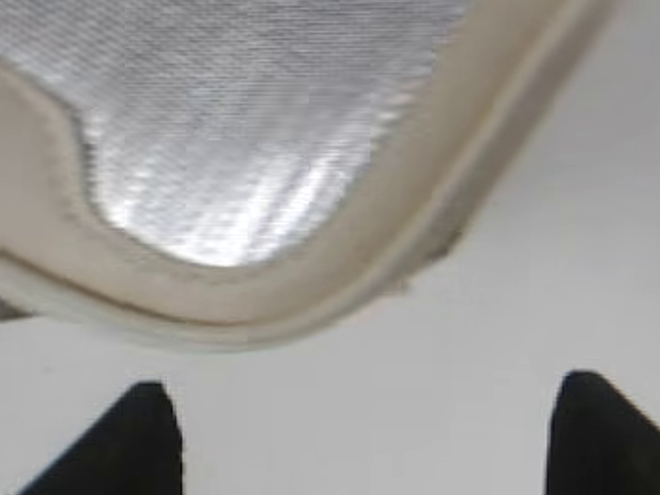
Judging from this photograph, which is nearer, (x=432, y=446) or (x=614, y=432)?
(x=614, y=432)

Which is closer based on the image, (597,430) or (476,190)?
(597,430)

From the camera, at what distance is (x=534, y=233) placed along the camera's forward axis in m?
0.293

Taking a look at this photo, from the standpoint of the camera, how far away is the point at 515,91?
0.288 metres

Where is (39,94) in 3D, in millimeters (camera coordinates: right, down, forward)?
(-83, -44, 277)

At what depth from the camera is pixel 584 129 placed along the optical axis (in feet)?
0.950

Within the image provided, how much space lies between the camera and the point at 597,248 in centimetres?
29.1

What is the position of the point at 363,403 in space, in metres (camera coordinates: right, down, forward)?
(0.011, 0.050, 0.300)

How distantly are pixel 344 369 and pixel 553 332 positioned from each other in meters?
0.067

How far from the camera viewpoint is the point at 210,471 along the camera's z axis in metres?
0.305

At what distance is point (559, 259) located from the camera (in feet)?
0.959

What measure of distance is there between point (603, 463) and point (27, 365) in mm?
248

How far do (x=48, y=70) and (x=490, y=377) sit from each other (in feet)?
0.529

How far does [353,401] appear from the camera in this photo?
0.300 m

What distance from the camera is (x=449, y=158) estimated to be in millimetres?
289

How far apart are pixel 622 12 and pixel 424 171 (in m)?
0.078

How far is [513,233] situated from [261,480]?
11.3 centimetres

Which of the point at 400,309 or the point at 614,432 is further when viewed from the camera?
the point at 400,309

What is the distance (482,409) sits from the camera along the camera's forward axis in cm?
29.7

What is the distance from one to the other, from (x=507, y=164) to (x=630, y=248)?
4.6cm

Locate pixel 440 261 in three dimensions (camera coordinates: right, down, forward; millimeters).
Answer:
(35, 5, 296)
